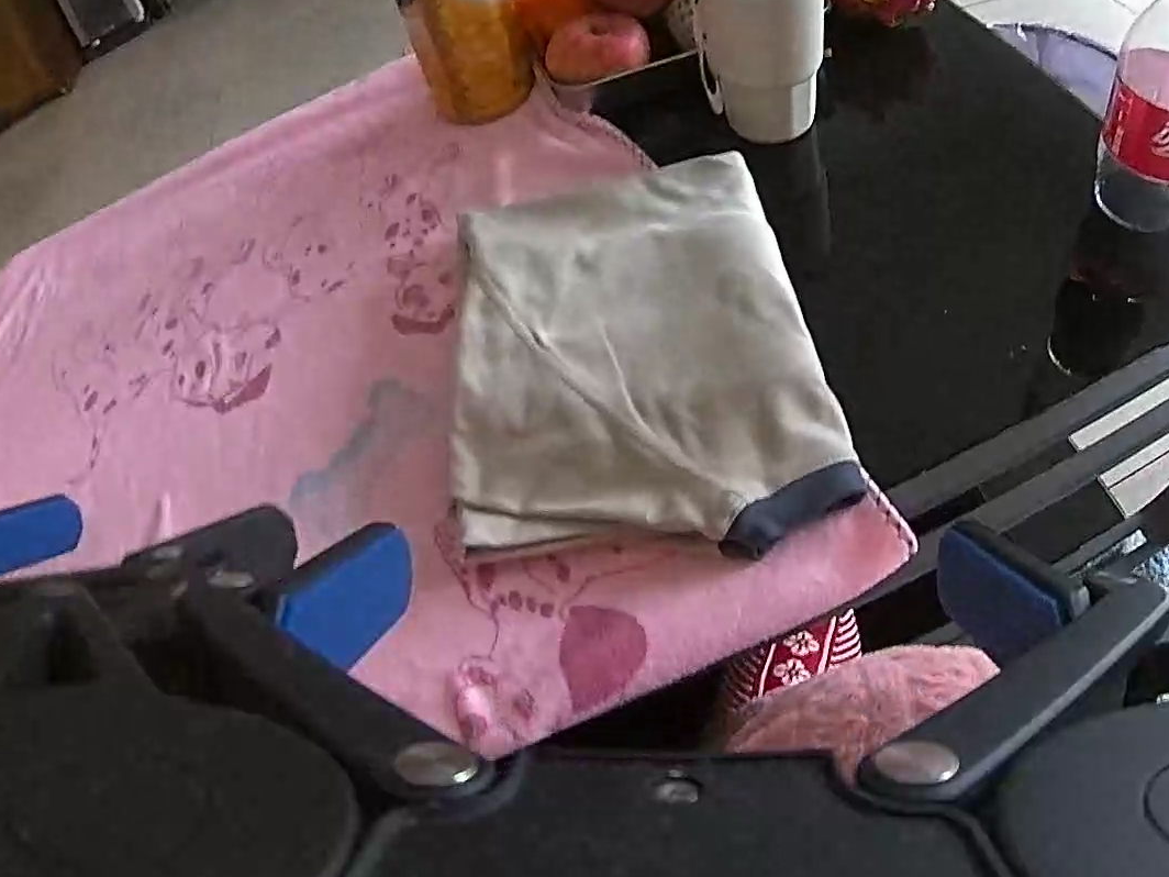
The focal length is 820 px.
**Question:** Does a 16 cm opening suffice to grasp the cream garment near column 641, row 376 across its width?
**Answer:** No.

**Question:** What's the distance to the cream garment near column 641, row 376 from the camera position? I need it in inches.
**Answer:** 17.8 in.

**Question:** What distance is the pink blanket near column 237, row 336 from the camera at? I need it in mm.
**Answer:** 529 mm.

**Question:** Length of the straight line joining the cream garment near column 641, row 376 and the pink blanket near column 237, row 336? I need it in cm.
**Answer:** 30.5 cm.

